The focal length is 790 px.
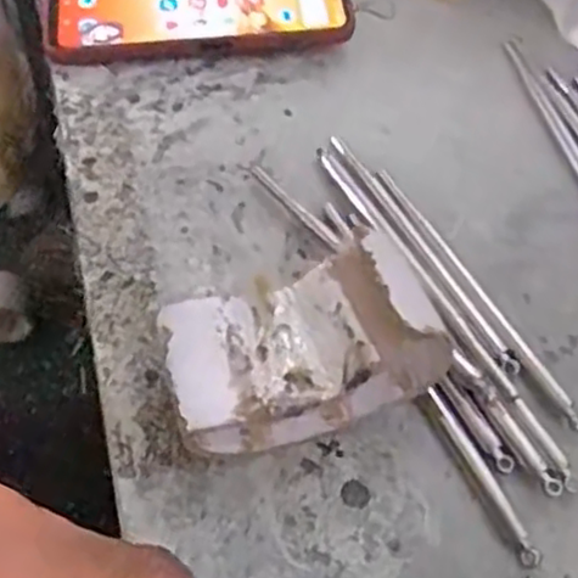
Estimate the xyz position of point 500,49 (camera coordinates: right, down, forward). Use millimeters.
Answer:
(123, -139, 453)

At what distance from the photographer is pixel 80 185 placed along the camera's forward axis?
368 mm

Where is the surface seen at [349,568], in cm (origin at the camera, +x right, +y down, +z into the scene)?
(2.1, 9.7, 28.3)

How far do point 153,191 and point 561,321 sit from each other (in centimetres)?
19.3

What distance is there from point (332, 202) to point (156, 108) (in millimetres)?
105

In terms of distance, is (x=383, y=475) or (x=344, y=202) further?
(x=344, y=202)

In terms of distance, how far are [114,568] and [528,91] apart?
1.083ft

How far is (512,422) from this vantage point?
12.14 inches

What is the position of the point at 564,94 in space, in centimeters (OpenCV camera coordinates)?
(15.0, -10.6, 42.7)

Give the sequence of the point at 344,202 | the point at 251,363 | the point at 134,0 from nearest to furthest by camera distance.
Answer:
the point at 251,363
the point at 344,202
the point at 134,0

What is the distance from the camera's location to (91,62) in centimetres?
41.4

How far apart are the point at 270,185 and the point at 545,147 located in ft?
0.487

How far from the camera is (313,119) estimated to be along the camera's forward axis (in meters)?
0.406

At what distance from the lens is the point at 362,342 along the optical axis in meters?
0.279

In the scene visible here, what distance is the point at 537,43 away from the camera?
0.451 m

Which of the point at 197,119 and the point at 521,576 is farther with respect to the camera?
the point at 197,119

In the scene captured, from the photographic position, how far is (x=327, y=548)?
0.286 m

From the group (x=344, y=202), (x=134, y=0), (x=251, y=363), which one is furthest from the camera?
(x=134, y=0)

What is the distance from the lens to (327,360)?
286mm

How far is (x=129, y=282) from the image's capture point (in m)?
0.343

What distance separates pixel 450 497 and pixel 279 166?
173 millimetres
